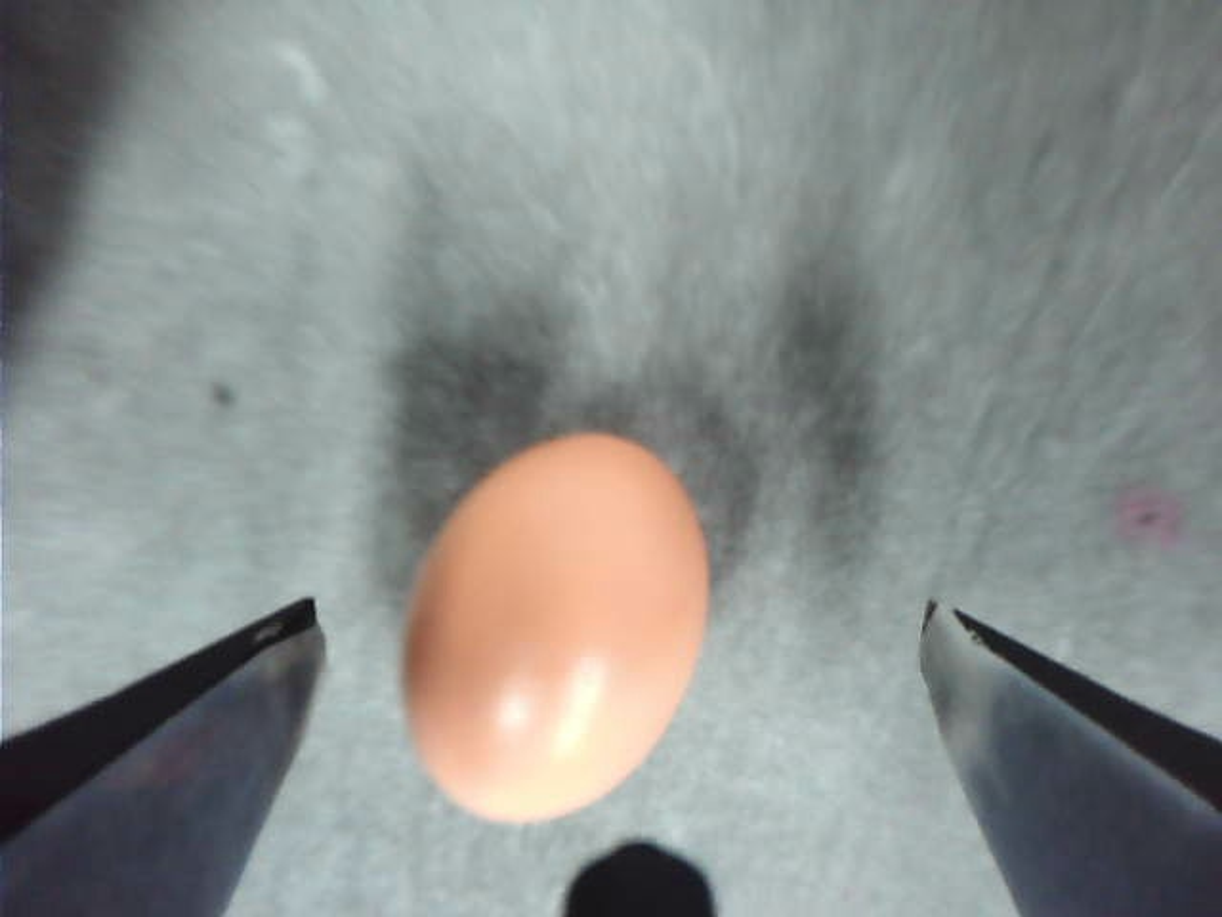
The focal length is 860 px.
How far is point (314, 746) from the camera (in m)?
0.16
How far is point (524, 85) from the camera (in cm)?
14.9
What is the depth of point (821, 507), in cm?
14.9
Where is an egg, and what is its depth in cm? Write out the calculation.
Position in the image: (558, 623)
Opposite edges: (490, 820), (618, 437)
Apparent span = √((618 - 490)² + (820 - 437)²) = 404 px
Physical span ≈ 5.8 cm
Distance = focal length × physical span / apparent span = 860 × 5.8 / 404 = 12.3 cm
